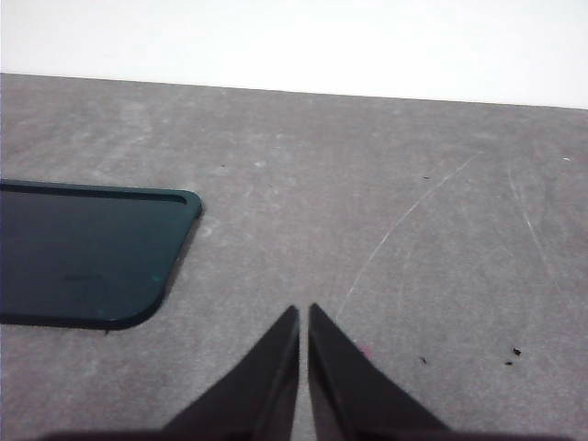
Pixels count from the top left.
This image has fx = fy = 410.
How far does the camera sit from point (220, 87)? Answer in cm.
I'd say 68.3 centimeters.
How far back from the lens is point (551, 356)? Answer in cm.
Close to 26.1 centimeters.
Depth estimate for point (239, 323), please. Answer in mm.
Somewhere near 269 millimeters.
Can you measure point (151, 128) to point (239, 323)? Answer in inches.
About 13.8 inches, straight-line.
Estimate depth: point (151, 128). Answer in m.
The camera is 0.527 meters from point (151, 128).
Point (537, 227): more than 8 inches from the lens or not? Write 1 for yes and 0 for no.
1
